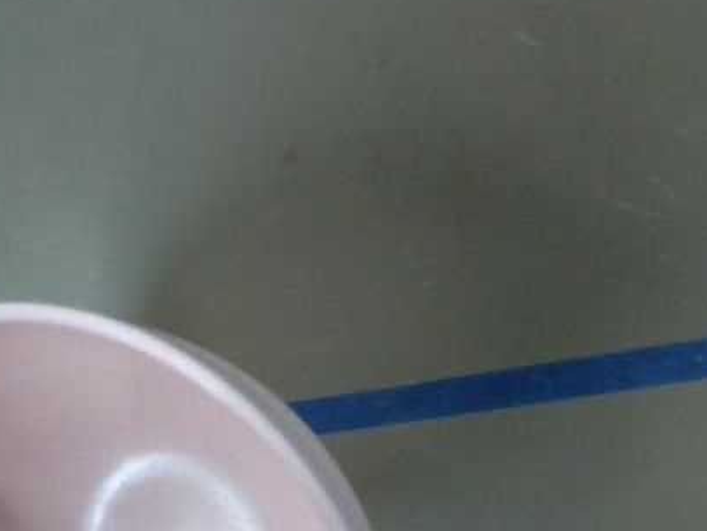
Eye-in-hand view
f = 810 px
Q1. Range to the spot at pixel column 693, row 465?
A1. The spot at pixel column 693, row 465 has a depth from the camera of 19.9 centimeters.

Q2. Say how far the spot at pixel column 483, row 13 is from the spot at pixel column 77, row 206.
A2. The direct distance between the spot at pixel column 483, row 13 and the spot at pixel column 77, row 206 works out to 11.0 centimeters.

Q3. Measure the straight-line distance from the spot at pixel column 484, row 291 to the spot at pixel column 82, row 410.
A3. Between the spot at pixel column 484, row 291 and the spot at pixel column 82, row 410, the distance is 9.7 centimeters.

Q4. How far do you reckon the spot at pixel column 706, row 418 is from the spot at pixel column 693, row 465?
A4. Measured point to point, the spot at pixel column 706, row 418 and the spot at pixel column 693, row 465 are 1.2 centimeters apart.

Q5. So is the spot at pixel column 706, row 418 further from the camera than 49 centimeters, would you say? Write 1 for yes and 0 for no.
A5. 0

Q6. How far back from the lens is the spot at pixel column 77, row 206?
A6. From the viewpoint of this photo, the spot at pixel column 77, row 206 is 20.6 centimeters away.

